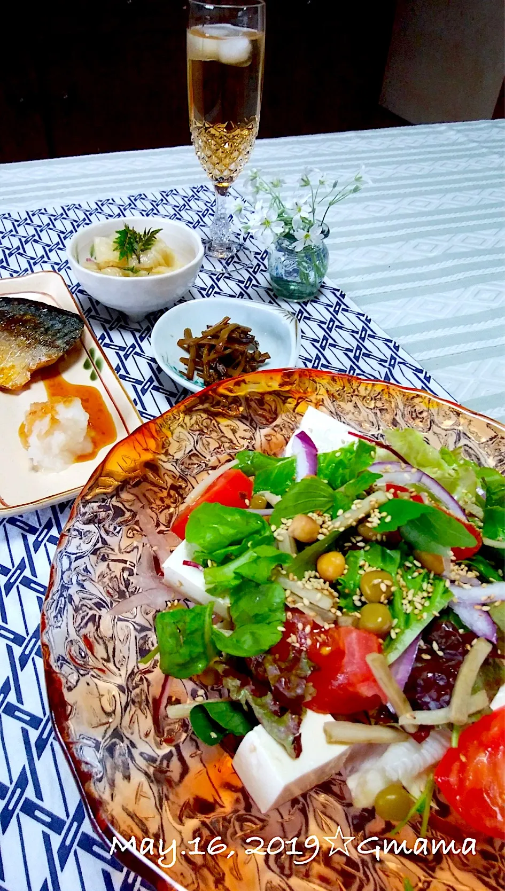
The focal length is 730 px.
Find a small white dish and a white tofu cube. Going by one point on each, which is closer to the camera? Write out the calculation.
Small white dish: at (211, 313), depth ≈ 52.6 cm
White tofu cube: at (284, 769), depth ≈ 28.9 cm
Compare the depths: 28.9 < 52.6
Answer: white tofu cube
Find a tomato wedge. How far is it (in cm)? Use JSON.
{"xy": [344, 671], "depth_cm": 30.9}
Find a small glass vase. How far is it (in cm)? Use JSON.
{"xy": [297, 268], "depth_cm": 56.2}
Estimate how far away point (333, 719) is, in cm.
30.8
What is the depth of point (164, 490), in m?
0.384
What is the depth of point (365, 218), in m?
0.700
